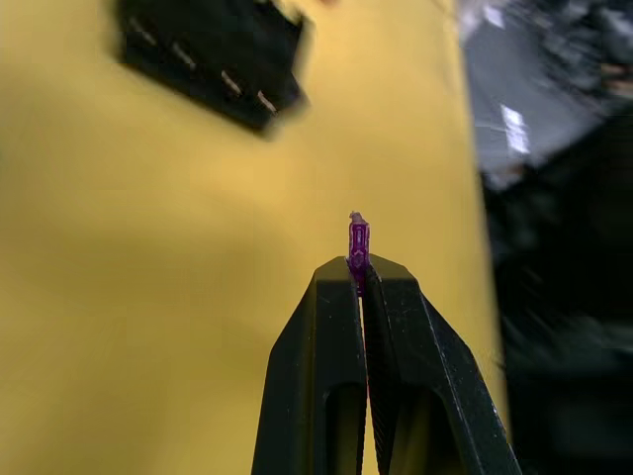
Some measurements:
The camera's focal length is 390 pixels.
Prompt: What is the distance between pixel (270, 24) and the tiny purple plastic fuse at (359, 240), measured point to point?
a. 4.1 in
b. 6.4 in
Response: a. 4.1 in

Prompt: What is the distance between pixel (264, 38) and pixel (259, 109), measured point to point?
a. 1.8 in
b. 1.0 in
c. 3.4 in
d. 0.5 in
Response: b. 1.0 in

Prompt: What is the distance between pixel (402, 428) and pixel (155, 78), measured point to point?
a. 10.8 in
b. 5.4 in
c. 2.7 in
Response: b. 5.4 in

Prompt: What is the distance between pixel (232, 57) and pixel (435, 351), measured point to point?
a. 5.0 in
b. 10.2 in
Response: a. 5.0 in

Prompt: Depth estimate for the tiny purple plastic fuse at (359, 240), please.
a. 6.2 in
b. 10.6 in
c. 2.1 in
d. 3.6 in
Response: d. 3.6 in

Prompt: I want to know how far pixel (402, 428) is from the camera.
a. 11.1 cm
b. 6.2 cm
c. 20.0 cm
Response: b. 6.2 cm

